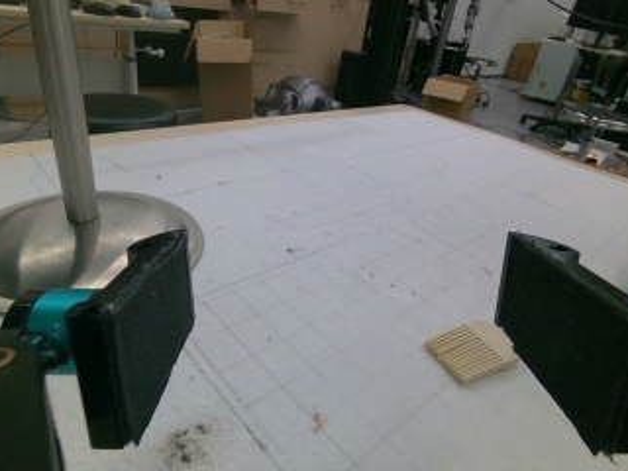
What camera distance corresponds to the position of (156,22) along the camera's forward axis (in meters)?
1.448

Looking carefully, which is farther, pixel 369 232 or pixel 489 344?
pixel 369 232

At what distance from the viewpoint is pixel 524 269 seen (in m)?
0.092

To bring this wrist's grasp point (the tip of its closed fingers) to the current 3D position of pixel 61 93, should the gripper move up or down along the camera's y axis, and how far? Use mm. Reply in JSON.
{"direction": "up", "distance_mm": 83}

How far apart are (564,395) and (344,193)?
0.333 m

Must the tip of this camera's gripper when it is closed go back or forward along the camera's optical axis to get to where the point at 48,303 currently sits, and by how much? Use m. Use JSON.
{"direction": "back", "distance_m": 0.038}

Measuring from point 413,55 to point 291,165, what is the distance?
3589 millimetres

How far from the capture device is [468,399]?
21.0 centimetres

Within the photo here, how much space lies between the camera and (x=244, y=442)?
0.174m

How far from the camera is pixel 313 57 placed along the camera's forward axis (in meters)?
3.122

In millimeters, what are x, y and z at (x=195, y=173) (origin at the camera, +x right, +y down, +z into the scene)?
(-111, -58, 395)

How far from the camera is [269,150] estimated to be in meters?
0.478

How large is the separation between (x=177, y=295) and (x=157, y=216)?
0.232 m

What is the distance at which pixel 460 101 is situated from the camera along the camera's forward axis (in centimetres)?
282.8

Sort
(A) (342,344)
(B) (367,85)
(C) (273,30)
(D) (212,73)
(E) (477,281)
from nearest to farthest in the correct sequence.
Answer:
(A) (342,344) < (E) (477,281) < (B) (367,85) < (D) (212,73) < (C) (273,30)

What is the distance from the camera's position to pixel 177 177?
38.2 cm

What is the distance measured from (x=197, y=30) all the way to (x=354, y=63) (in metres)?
1.199

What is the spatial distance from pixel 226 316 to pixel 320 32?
3.213m

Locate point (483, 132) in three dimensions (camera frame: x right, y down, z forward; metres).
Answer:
(0.271, -0.165, 0.686)

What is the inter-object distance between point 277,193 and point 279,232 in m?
0.069

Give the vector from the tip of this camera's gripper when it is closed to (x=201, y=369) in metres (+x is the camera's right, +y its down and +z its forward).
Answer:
(-0.061, 0.057, 0.089)

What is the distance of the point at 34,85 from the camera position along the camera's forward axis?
170.0 centimetres

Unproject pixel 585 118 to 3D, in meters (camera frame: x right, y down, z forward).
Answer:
(1.239, -0.533, 1.958)

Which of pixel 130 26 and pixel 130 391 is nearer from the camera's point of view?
pixel 130 391

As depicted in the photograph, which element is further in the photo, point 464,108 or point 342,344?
point 464,108

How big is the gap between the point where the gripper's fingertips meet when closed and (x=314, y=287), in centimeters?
16.0

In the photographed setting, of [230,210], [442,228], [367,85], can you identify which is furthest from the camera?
[367,85]
